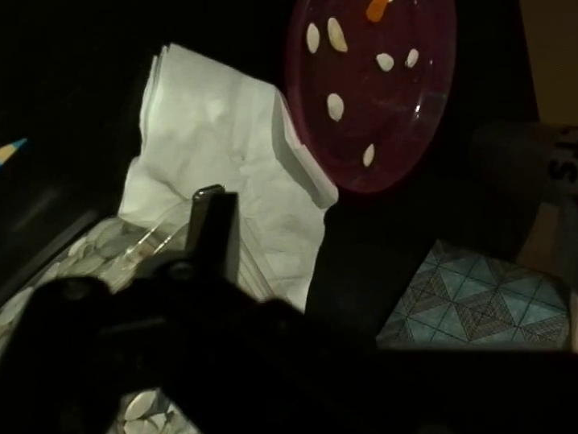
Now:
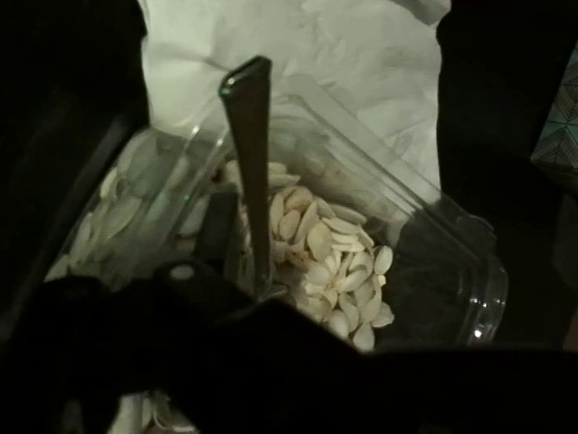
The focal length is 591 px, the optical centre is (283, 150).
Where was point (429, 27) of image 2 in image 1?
[320, 210]
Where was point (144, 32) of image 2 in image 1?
[137, 154]
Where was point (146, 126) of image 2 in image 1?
[113, 215]
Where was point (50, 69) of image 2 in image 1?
[71, 158]
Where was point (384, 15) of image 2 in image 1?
[291, 192]
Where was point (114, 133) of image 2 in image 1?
[88, 216]
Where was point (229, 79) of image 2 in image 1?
[200, 192]
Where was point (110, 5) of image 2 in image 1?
[122, 131]
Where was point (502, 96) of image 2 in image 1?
[363, 280]
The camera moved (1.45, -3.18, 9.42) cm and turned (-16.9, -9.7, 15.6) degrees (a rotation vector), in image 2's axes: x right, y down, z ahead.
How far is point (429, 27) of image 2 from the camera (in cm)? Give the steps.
Same point in image 1: (320, 210)
Lens distortion: small
With the camera's turn undone = (320, 210) rotated by (16.9, 9.7, -15.6) degrees = (415, 8)
Shift in y = 8 − 27 = -19 px
Pixels from centre = 8 − 150 = -142 px
Depth = (focal length × move down − pixels from centre × move ahead) / shift = (591 × (-3.18) − (-142) × 9.42) / (-19) = (-1879.38 − (-1337.64)) / (-19) = -541.74 / (-19) = 28.5 cm
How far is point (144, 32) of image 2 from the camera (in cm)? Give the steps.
Same point in image 1: (137, 154)
Lens distortion: small
With the camera's turn undone = (137, 154) rotated by (16.9, 9.7, -15.6) degrees = (219, 6)
Shift in x = 219 − 144 = 75 px
Pixels from centre = 219 − 283 = -64 px
Depth = (focal length × move right − pixels from centre × move ahead) / shift = (591 × 1.45 − (-64) × 9.42) / 75 = (856.95 − (-602.88)) / 75 = 1459.83 / 75 = 19.5 cm
